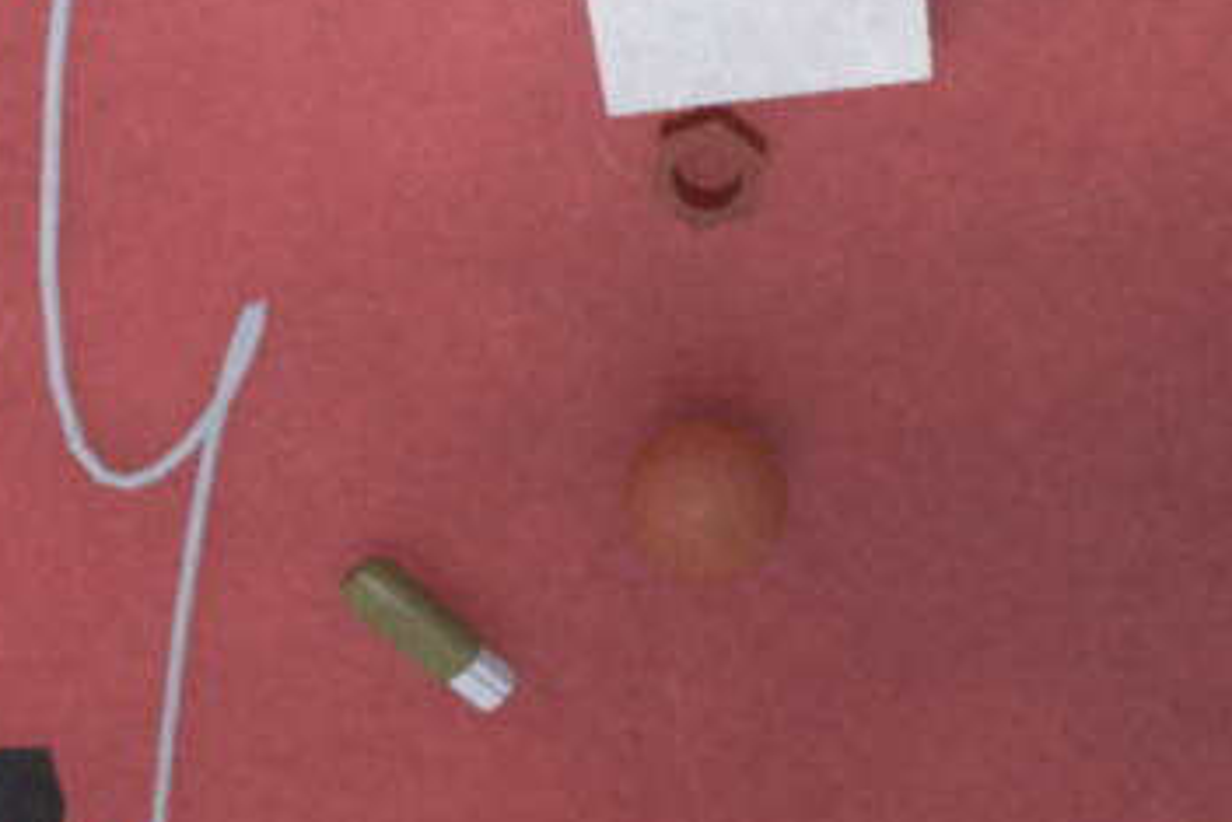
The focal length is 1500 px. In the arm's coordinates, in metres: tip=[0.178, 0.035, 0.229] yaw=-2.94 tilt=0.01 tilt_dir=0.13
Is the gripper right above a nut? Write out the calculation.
Nut: at (694, 197)
Going straight down, the gripper lands at: (775, 17)
Offset right in the image ≈ -0.021 m
Offset up in the image ≈ -0.061 m
Image right, in the arm's axes = (cos(yaw), sin(yaw)) = (cos(-2.94), sin(-2.94)) = (-0.980, -0.200)
Image up, in the arm's axes = (-sin(yaw), cos(yaw)) = (0.200, -0.980)
Move = offset right × image right + offset up × image up = -0.021 × (-0.980, -0.200) + (-0.061) × (0.200, -0.980) = (0.008, 0.064) m
Target = tip + move = (0.178, 0.035) + (0.008, 0.064) = (0.186, 0.099) m
Length of the move = √(0.008² + 0.064²) = 0.064 m
Lined up (within 0.02 m)? 0.064 ≥ 0.02, so no
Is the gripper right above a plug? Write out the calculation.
Plug: at (425, 631)
Going straight down, the gripper lands at: (775, 17)
Offset right in the image ≈ -0.098 m
Offset up in the image ≈ -0.187 m
Image right, in the arm's axes = (cos(yaw), sin(yaw)) = (cos(-2.94), sin(-2.94)) = (-0.980, -0.200)
Image up, in the arm's axes = (-sin(yaw), cos(yaw)) = (0.200, -0.980)
Move = offset right × image right + offset up × image up = -0.098 × (-0.980, -0.200) + (-0.187) × (0.200, -0.980) = (0.059, 0.203) m
Target = tip + move = (0.178, 0.035) + (0.059, 0.203) = (0.237, 0.238) m
Length of the move = √(0.059² + 0.203²) = 0.211 m
Lined up (within 0.02 m)? 0.211 ≥ 0.02, so no
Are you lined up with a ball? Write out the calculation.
Ball: at (705, 501)
Going straight down, the gripper lands at: (775, 17)
Offset right in the image ≈ -0.019 m
Offset up in the image ≈ -0.128 m
Image right, in the arm's axes = (cos(yaw), sin(yaw)) = (cos(-2.94), sin(-2.94)) = (-0.980, -0.200)
Image up, in the arm's axes = (-sin(yaw), cos(yaw)) = (0.200, -0.980)
Move = offset right × image right + offset up × image up = -0.019 × (-0.980, -0.200) + (-0.128) × (0.200, -0.980) = (-0.007, 0.129) m
Target = tip + move = (0.178, 0.035) + (-0.007, 0.129) = (0.171, 0.164) m
Length of the move = √((-0.007)² + 0.129²) = 0.129 m
Lined up (within 0.02 m)? 0.129 ≥ 0.02, so no
